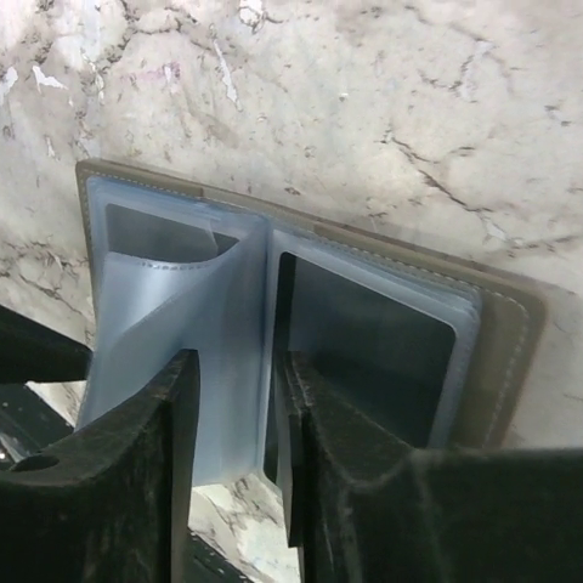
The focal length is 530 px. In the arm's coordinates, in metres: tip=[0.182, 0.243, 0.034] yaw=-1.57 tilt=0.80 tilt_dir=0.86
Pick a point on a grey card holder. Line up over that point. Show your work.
Grey card holder: at (231, 278)
Spot straight below the gripper: (266, 342)
Gap right in the picture: about -0.005 m
Gap up in the picture: about 0.022 m
Picture right, in the arm's axes = (cos(yaw), sin(yaw)) = (cos(-1.57), sin(-1.57)) = (0.001, -1.000)
Picture up, in the arm's axes = (-sin(yaw), cos(yaw)) = (1.000, 0.001)
Move = gap right * picture right + gap up * picture up = -0.005 * (0.001, -1.000) + 0.022 * (1.000, 0.001) = (0.022, 0.005) m
Goal = tip + move = (0.182, 0.243) + (0.022, 0.005) = (0.204, 0.248) m
Length of the move = sqrt(0.022^2 + 0.005^2) = 0.023 m
Lined up before the move (within 0.02 m)? 0.023 >= 0.02, so no
